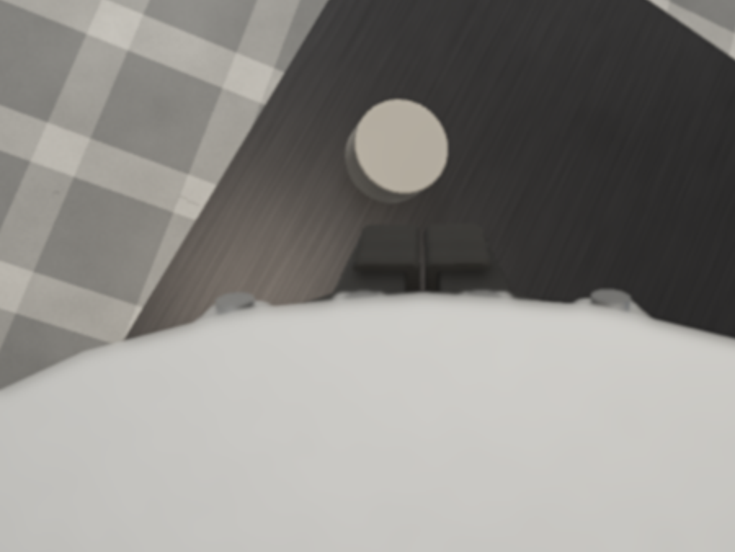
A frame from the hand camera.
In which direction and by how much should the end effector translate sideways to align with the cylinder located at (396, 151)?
left: 0.4 in
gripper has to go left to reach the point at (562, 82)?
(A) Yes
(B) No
(B)
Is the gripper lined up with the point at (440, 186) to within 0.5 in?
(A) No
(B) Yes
(A)
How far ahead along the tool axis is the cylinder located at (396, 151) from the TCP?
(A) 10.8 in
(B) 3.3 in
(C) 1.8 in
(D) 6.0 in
(D)
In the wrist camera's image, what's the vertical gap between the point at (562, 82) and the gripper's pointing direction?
up: 0.5 in
